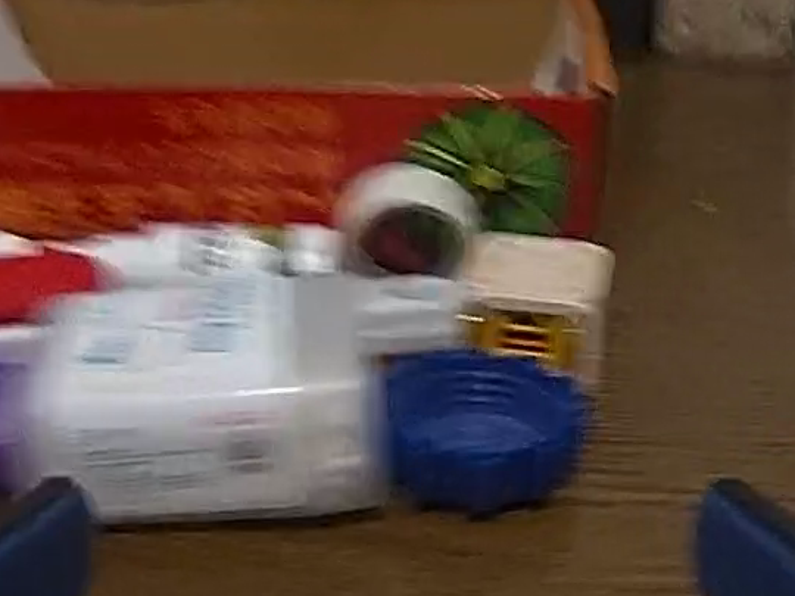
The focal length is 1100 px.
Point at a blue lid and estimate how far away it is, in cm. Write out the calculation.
Pixel: (488, 433)
Edges: (384, 432), (586, 432)
Apparent span = 586 - 384 = 202 px
True span ~ 5.0 cm
Distance = focal length * true span / apparent span = 1100 * 5.0 / 202 = 27.2 cm
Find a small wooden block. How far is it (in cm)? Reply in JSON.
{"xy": [539, 300], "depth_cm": 30.3}
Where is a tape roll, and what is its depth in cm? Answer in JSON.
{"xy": [407, 222], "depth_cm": 35.4}
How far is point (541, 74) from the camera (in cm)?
55.5
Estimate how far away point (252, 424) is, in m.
0.242
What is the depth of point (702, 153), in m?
0.515
